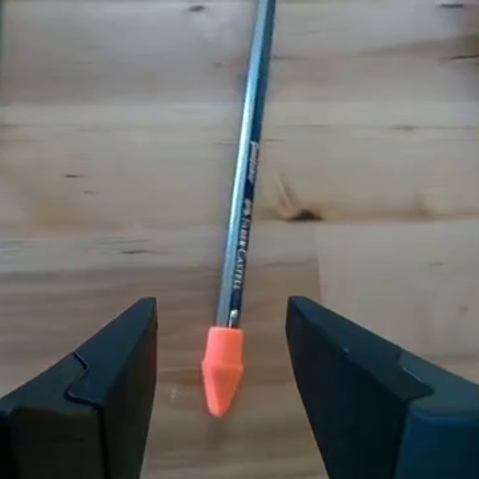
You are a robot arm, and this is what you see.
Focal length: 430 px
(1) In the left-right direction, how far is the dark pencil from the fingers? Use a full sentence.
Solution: To be in line with the dark pencil, the fingertips should slide 0.3 inches right.
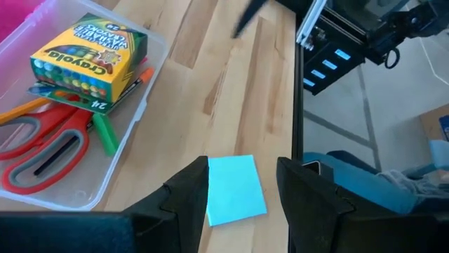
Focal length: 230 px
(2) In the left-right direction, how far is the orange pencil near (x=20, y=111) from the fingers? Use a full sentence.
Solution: To be in line with the orange pencil near (x=20, y=111), the fingertips should slide 7.5 inches left.
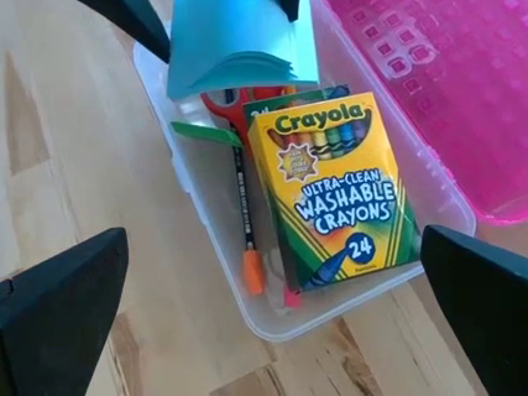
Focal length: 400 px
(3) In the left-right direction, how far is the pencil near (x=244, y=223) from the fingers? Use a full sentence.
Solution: To be in line with the pencil near (x=244, y=223), the fingertips should slide 0.3 inches left.
